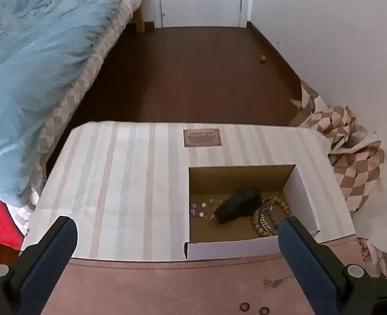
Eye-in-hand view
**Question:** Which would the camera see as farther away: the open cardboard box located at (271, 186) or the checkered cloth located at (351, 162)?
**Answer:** The checkered cloth is farther.

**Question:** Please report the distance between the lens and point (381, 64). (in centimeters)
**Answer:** That's 70 centimeters.

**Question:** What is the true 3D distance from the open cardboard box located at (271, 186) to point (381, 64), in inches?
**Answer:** roughly 31 inches

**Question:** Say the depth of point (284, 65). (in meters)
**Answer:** About 1.60 meters.

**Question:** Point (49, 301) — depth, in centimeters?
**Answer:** I'd estimate 27 centimeters.

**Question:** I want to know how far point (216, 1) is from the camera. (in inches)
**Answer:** Its depth is about 80 inches.

